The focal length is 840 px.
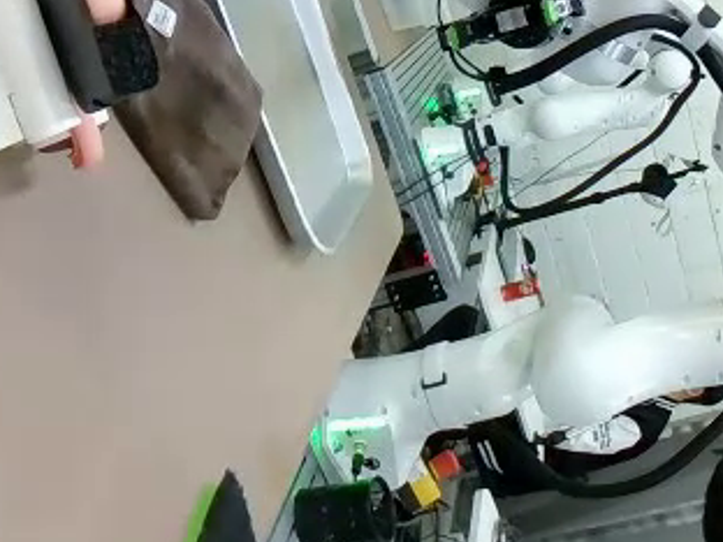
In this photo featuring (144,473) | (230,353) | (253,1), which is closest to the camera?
(144,473)

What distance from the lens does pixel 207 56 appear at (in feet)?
2.11

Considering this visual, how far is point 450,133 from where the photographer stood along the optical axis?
7.140ft

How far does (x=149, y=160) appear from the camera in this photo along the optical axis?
583 mm

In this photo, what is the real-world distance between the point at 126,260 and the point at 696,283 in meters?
3.73

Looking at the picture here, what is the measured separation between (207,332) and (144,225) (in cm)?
9.7

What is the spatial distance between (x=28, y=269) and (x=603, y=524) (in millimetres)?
4037

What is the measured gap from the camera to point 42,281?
447mm

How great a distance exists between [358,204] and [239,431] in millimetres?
376

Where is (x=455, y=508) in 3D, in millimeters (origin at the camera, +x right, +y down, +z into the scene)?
(153, 398, 1366)

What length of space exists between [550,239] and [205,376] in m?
3.44

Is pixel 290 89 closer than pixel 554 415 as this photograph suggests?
Yes

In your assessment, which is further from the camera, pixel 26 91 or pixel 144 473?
pixel 144 473

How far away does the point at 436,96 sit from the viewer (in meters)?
2.54

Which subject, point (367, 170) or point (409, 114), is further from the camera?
point (409, 114)

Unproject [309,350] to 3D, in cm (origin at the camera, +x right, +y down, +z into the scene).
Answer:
(-4.9, 7.4, 77.7)

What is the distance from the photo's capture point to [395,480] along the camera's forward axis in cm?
111.8

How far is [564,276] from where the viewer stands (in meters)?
3.95

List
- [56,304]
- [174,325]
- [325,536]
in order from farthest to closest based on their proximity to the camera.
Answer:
[325,536], [174,325], [56,304]

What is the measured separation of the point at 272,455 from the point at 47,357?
0.26 metres

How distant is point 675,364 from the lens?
925mm

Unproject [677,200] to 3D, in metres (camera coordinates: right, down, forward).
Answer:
(1.450, -0.314, 3.668)

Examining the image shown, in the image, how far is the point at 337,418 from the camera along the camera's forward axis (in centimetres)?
107.8
